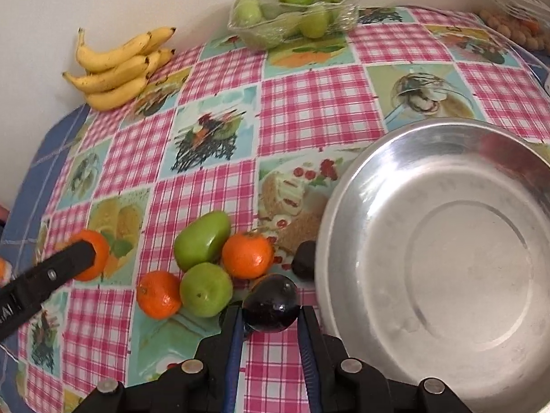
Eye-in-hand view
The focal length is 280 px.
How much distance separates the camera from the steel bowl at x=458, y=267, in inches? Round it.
7 in

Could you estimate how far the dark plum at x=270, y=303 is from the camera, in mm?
112 mm

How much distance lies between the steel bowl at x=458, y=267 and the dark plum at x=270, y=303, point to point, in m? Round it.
0.15 m

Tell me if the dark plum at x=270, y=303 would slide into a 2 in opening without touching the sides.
yes

